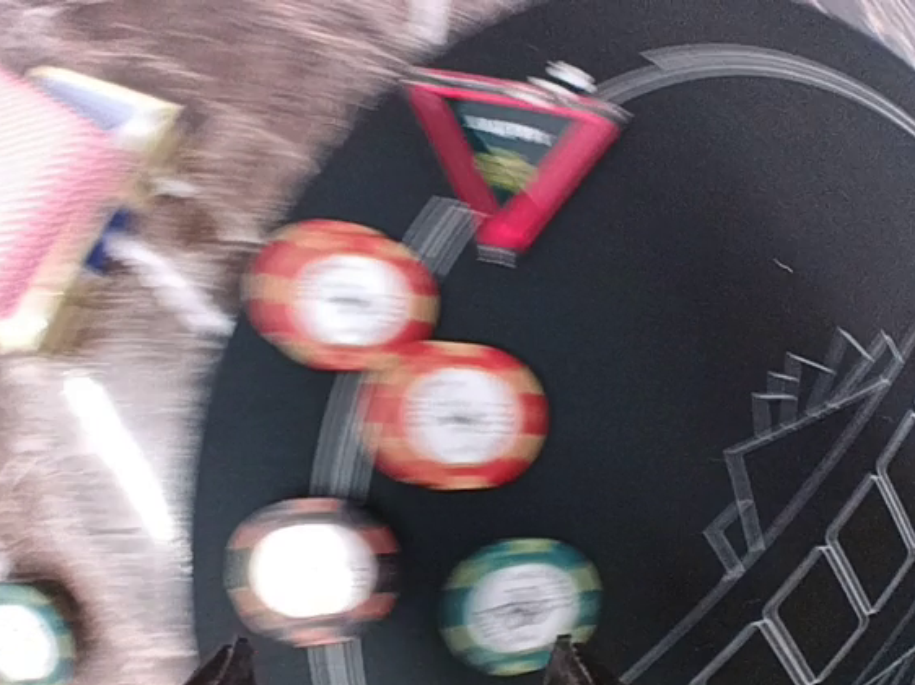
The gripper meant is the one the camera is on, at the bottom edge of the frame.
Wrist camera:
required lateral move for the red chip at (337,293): left
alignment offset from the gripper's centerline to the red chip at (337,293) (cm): 1.8 to the left, 4.5 up
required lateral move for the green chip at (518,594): right
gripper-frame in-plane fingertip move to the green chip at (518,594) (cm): 3.2 to the right, 2.6 down
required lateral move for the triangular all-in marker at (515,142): right
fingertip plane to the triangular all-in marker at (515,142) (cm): 11.7
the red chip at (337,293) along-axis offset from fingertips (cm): 8.9
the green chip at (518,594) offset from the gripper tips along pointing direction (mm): 45
